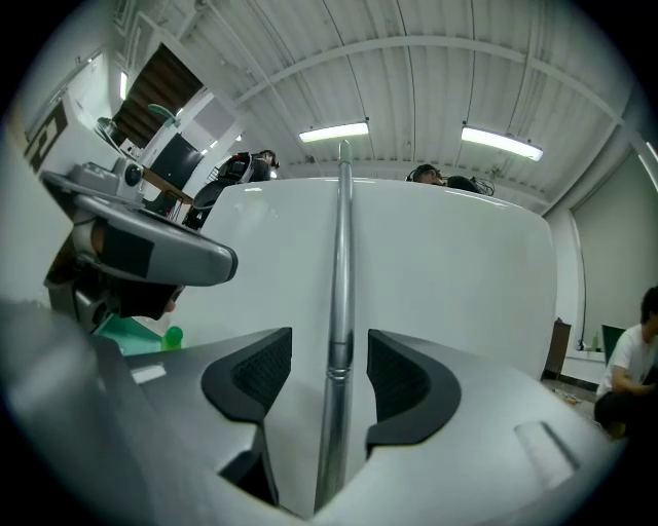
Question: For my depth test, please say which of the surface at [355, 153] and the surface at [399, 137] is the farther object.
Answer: the surface at [355, 153]

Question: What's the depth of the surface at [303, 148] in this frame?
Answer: 8.7 feet

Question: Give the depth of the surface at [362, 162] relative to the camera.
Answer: 8.1 feet

